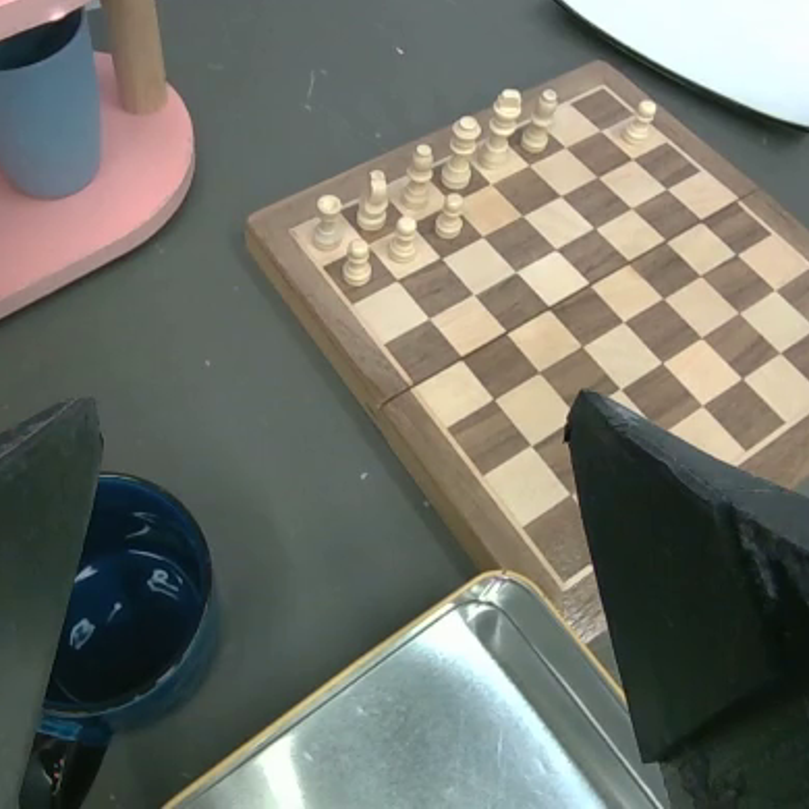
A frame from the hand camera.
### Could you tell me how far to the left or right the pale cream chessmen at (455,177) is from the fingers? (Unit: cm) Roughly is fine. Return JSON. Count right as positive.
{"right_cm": 7}

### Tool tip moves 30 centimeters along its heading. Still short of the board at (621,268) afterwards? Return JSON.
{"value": false}

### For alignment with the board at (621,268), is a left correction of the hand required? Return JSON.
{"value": false}

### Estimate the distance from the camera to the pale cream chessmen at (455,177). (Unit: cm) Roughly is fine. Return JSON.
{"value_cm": 49}

